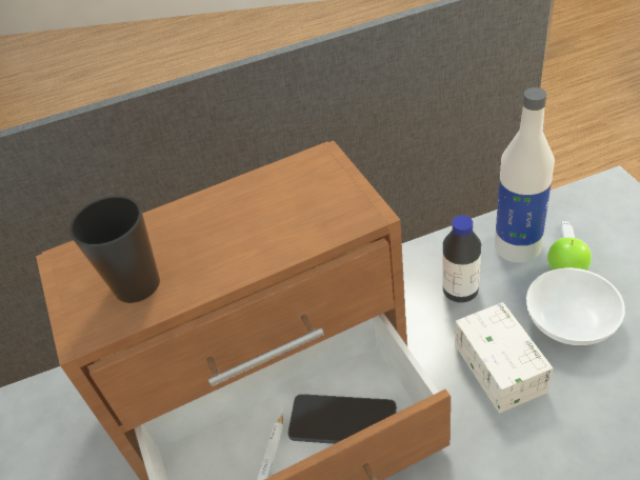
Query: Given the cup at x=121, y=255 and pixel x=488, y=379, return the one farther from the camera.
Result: Pixel x=488, y=379 is further.
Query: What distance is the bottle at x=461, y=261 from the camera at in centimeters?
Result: Approximately 99.9 centimeters.
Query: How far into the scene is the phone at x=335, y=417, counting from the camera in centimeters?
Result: Somewhere near 92.6 centimeters.
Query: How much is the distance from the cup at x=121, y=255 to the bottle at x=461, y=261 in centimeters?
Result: Roughly 51.2 centimeters.
